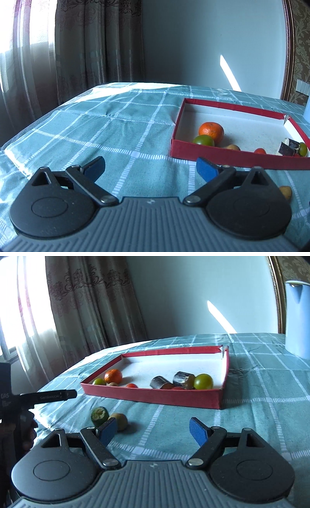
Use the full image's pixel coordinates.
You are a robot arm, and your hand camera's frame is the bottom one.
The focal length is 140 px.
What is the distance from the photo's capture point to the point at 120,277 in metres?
1.105

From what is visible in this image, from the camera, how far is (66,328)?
2.878ft

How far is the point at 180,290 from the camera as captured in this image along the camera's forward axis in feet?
3.256

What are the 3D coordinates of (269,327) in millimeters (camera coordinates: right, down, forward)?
(804, -397, 704)

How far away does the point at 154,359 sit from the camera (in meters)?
0.415

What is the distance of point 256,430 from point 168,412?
5.18 inches

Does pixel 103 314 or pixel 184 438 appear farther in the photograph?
pixel 103 314

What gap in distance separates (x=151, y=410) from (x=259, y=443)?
0.181 metres

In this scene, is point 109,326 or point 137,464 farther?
point 109,326

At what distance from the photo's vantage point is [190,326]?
1.121m

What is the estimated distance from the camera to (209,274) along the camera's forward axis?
0.780 metres

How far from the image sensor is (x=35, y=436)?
0.188 m

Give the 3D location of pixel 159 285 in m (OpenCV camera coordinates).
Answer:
(0.059, -0.876, 1.063)

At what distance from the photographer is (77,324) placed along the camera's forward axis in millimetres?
900

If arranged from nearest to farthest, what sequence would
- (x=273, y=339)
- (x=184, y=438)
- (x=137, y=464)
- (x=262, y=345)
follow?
(x=137, y=464)
(x=184, y=438)
(x=262, y=345)
(x=273, y=339)

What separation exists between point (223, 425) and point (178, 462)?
0.449ft

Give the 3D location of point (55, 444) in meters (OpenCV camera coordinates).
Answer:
(-0.063, 0.038, 0.072)

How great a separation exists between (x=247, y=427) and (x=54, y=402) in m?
0.449

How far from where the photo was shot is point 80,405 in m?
0.299

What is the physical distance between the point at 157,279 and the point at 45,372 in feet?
3.840

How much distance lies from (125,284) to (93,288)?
1.286 ft

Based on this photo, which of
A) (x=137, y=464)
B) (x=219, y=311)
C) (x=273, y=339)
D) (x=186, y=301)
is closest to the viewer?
(x=137, y=464)
